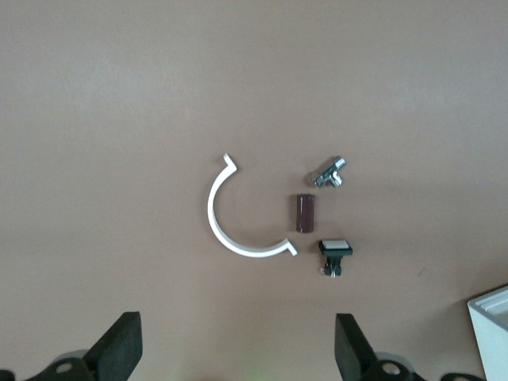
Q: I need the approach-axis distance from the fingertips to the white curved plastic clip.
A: About 0.377 meters
